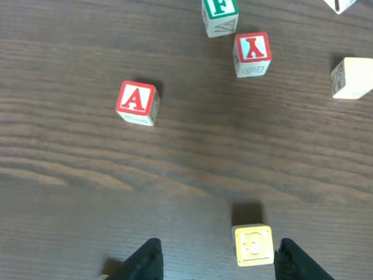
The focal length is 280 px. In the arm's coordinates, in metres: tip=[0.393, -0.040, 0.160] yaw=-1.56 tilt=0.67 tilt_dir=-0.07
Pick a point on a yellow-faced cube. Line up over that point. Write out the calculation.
Yellow-faced cube: pixel (254, 245)
Going straight down, the gripper lands at: (203, 228)
Offset right in the picture: about 0.041 m
Offset up in the picture: about -0.011 m
Picture right, in the arm's axes = (cos(yaw), sin(yaw)) = (cos(-1.56), sin(-1.56)) = (0.011, -1.000)
Picture up, in the arm's axes = (-sin(yaw), cos(yaw)) = (1.000, 0.011)
Move = offset right * picture right + offset up * picture up = 0.041 * (0.011, -1.000) + (-0.011) * (1.000, 0.011) = (-0.011, -0.041) m
New position = tip + move = (0.393, -0.040) + (-0.011, -0.041) = (0.382, -0.081) m
Distance to move = sqrt((-0.011)^2 + (-0.041)^2) = 0.042 m
Lined up before the move (within 0.02 m)? 0.042 >= 0.02, so no
